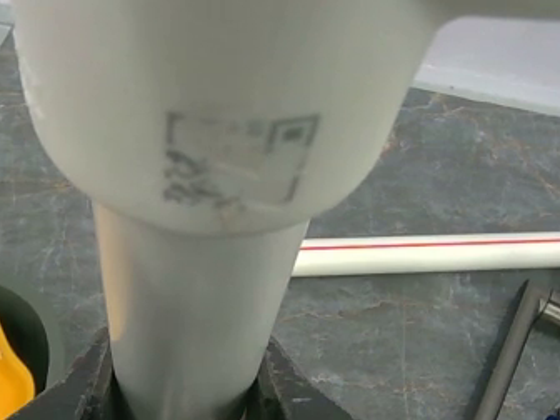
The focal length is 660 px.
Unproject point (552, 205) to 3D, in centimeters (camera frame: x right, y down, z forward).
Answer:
(20.5, -0.2, 52.5)

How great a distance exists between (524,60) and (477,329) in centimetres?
24.6

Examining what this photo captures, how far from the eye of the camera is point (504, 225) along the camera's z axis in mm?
508

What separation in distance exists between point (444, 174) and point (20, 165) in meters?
0.325

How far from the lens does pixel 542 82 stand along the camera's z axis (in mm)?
588

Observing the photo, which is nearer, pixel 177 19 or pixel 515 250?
pixel 177 19

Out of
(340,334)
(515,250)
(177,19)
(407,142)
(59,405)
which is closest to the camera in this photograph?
(177,19)

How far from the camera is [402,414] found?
16.17 inches

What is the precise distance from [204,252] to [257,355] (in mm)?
37

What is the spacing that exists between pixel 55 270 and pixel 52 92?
1.290 ft

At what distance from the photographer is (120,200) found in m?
0.069

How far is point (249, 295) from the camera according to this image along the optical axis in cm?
8.7

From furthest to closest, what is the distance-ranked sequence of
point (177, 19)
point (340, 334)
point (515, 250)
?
point (515, 250)
point (340, 334)
point (177, 19)

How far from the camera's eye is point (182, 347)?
95 millimetres

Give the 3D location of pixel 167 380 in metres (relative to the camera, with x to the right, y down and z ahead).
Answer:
(-0.018, 0.028, 0.104)

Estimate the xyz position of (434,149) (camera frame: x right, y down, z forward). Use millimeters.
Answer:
(120, -47, 543)

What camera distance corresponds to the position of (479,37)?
1.858 ft

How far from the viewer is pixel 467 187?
525 mm

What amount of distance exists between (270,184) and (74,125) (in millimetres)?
21

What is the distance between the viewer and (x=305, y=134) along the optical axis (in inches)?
2.46

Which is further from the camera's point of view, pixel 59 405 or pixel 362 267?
pixel 362 267

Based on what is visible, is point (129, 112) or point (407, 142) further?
point (407, 142)
